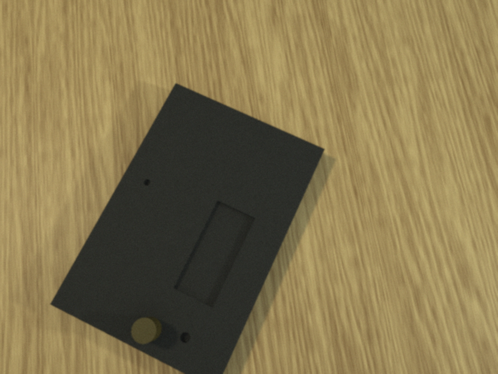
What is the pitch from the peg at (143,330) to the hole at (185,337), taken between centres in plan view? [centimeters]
2.1
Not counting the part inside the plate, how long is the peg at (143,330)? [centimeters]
1.6
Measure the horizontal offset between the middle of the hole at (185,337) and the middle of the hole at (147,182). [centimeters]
9.6
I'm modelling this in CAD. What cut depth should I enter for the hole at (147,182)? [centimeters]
0.3
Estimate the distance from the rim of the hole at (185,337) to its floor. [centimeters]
0.4
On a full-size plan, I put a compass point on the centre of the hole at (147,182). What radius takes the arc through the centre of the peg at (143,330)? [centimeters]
8.8
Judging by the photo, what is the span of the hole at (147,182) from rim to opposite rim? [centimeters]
0.4
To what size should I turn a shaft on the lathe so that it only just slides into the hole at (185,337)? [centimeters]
0.6
